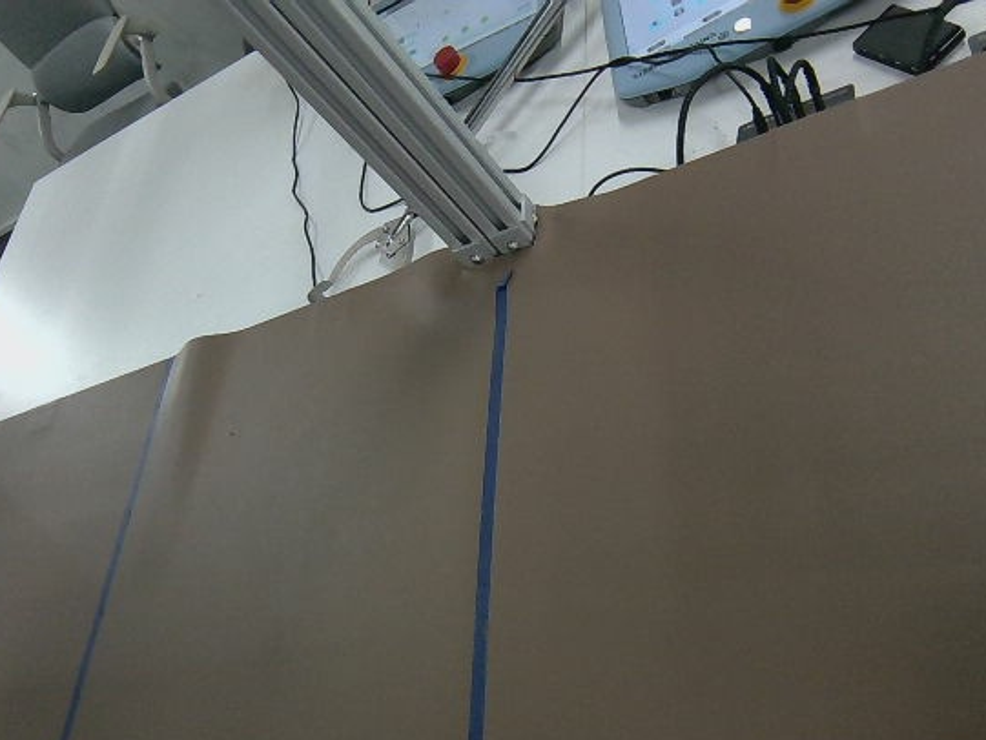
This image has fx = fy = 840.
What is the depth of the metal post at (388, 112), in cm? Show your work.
Actual size ~ 6.6 cm
Edge pixels: (352, 147), (425, 77)
Size in the image = sqrt((425 - 352)**2 + (147 - 77)**2) = 101 px
Distance = focal length * actual size / size in the image = 840 * 6.6 / 101 = 54.9 cm
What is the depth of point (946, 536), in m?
0.40
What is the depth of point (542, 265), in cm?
61.8
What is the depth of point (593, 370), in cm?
55.1
